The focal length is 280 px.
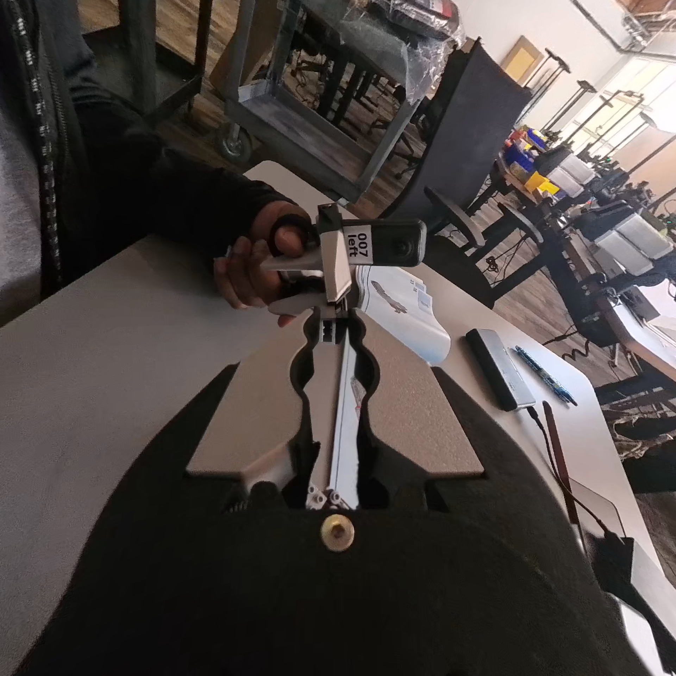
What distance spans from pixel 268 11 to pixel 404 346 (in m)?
2.693

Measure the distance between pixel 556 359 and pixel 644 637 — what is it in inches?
17.38

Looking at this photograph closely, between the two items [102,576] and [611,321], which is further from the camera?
[611,321]

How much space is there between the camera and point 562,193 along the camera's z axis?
6.762 feet

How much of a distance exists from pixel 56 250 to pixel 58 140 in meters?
0.085

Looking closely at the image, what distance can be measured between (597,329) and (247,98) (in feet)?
6.975

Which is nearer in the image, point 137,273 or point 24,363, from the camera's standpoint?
point 24,363

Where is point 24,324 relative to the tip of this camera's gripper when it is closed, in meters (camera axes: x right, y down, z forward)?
(-0.220, 0.005, 0.047)

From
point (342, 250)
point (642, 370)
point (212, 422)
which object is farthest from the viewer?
point (642, 370)

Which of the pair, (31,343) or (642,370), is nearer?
(31,343)

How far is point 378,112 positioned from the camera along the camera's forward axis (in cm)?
393.0

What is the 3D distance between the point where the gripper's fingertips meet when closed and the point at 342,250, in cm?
5.4

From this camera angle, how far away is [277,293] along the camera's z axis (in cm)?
23.9

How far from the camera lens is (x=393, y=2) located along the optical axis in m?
1.041

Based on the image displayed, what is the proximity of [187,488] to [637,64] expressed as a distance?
7707mm

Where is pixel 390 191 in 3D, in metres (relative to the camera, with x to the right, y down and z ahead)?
(0.500, -1.405, 2.710)

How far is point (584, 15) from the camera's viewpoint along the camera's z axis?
440.8cm

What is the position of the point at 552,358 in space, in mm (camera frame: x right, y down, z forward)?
(431, 41, 569)

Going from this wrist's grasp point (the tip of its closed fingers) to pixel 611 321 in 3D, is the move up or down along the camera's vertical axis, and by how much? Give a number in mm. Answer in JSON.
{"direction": "up", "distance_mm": 38}

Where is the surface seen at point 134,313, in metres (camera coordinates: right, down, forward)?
(-0.172, -0.021, 0.239)

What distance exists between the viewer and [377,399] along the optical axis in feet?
0.272

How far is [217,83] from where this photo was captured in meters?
2.038

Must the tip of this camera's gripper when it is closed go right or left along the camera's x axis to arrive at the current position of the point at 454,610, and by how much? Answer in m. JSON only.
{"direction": "right", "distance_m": 0.019}

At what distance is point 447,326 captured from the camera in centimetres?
45.0

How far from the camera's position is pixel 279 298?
0.241 m

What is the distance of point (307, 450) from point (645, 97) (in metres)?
7.030

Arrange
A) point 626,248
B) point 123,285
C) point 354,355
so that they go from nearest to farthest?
point 123,285, point 354,355, point 626,248
